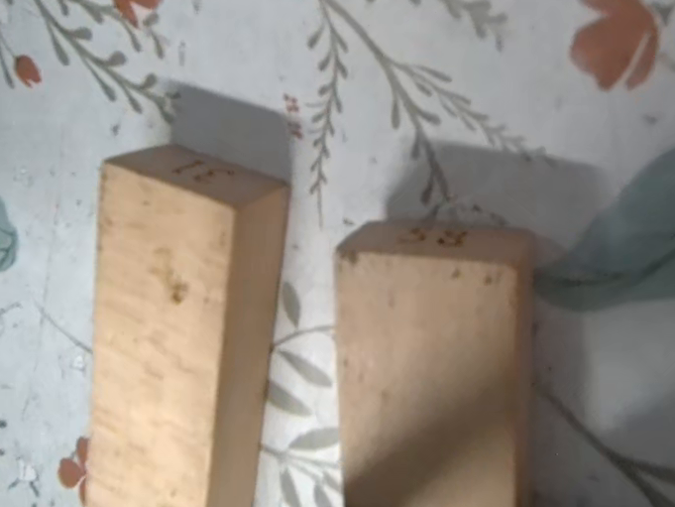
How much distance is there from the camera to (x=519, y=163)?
0.288 feet

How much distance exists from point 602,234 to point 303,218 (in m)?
0.046

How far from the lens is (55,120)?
12.9 cm

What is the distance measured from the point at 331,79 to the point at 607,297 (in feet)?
0.162

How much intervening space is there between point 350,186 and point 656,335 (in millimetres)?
48

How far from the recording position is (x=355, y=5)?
9.3cm

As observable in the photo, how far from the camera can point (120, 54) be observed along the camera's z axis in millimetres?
117

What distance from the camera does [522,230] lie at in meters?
0.089

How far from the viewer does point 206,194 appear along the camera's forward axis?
0.099 meters

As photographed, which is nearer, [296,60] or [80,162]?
[296,60]

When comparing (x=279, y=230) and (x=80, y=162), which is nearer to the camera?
(x=279, y=230)

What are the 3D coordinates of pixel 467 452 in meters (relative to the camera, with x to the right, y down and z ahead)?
(0.017, 0.023, 0.087)

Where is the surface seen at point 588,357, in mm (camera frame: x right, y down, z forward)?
(35, 13, 91)

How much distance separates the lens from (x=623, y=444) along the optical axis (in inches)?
3.62

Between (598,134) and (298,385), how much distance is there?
0.063m

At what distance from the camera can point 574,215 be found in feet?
0.283

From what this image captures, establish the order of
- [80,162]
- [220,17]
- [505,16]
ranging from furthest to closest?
[80,162] > [220,17] > [505,16]

